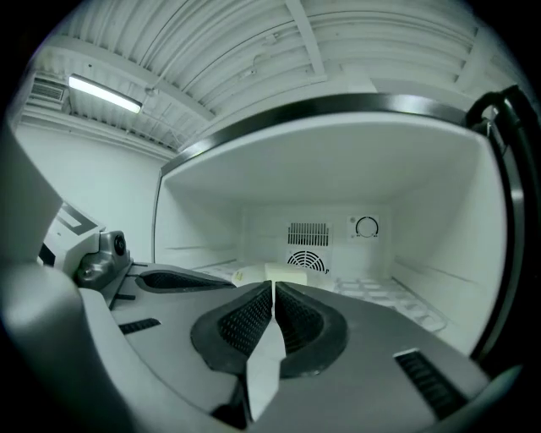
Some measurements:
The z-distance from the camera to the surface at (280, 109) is 0.083 meters.
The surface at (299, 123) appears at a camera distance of 0.078 meters.
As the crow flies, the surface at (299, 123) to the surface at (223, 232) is 0.276 meters.
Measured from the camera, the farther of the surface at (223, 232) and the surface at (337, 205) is the surface at (223, 232).
